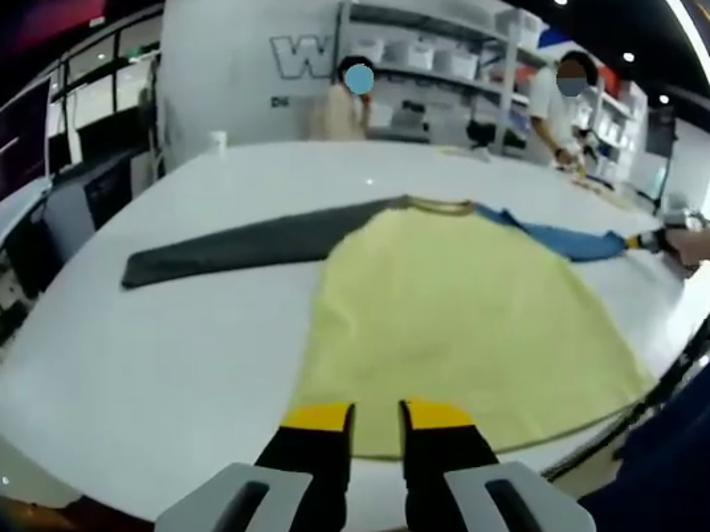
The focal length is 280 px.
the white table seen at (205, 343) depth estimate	22 centimetres
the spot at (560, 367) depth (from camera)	20 centimetres
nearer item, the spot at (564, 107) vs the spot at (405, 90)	the spot at (564, 107)
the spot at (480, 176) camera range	77 centimetres
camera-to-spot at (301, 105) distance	146 centimetres
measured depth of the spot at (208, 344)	22 centimetres
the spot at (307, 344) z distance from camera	23 centimetres
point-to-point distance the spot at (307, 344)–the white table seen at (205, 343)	9 centimetres
